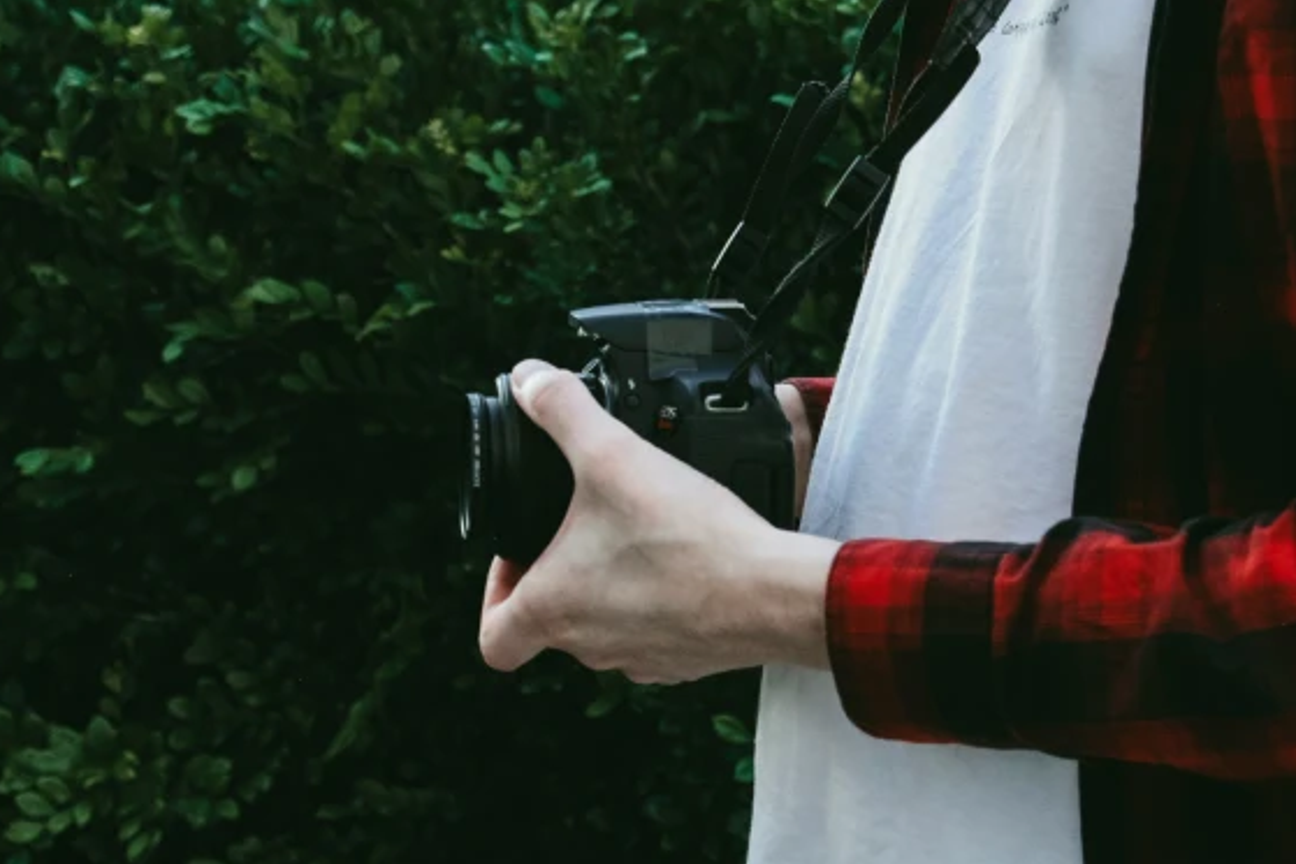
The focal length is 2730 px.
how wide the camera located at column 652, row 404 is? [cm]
The width of the camera located at column 652, row 404 is 13.2 centimetres.
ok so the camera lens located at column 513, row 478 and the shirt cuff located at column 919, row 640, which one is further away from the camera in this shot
Comparing how far the camera lens located at column 513, row 478 and the shirt cuff located at column 919, row 640 are from the camera, the farther is the camera lens.
